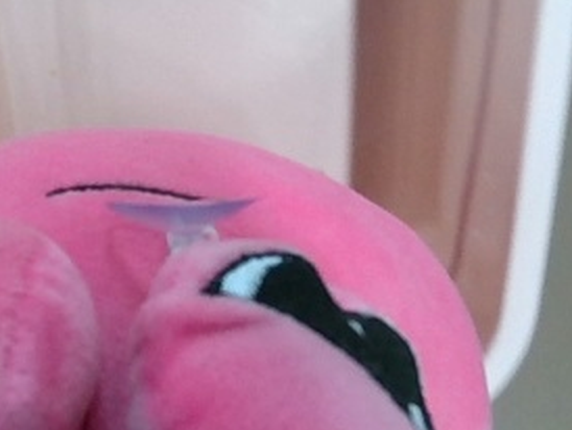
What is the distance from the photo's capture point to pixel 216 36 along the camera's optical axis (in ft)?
1.230

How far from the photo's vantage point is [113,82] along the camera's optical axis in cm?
37.7

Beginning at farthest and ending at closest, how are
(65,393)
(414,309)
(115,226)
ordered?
1. (414,309)
2. (115,226)
3. (65,393)

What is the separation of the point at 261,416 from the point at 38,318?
33 millimetres

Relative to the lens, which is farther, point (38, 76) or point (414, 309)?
point (38, 76)

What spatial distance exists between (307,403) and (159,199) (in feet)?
0.212

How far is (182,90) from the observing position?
38.1 cm

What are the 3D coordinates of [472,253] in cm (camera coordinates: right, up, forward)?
(6.8, -1.5, 30.9)

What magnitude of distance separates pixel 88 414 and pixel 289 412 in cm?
3.6

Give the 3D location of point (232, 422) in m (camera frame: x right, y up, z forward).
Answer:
(-0.007, -0.026, 0.098)

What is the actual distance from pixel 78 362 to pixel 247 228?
5.0 cm

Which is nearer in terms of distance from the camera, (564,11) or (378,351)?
(378,351)

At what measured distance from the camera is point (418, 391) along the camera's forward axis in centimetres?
11.1

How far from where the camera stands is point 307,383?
0.101 m

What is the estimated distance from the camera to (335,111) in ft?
1.276

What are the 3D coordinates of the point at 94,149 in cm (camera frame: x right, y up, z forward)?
(-4.0, 1.4, 16.5)

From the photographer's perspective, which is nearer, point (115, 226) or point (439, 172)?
point (115, 226)

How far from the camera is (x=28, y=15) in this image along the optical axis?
1.188ft

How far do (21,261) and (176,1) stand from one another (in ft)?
0.905

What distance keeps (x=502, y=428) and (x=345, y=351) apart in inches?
15.48

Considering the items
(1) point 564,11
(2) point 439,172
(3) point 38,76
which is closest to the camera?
(1) point 564,11

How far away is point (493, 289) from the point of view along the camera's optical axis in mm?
294

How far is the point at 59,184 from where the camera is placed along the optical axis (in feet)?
0.498
